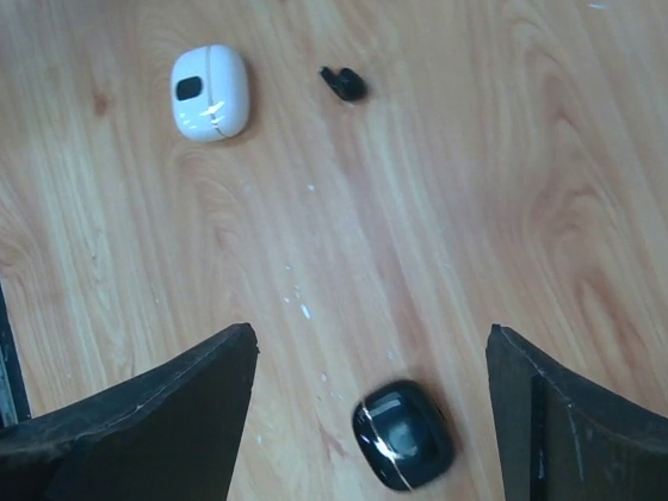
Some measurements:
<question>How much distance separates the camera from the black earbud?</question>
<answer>about 27.6 cm</answer>
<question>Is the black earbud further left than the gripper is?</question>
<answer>yes</answer>
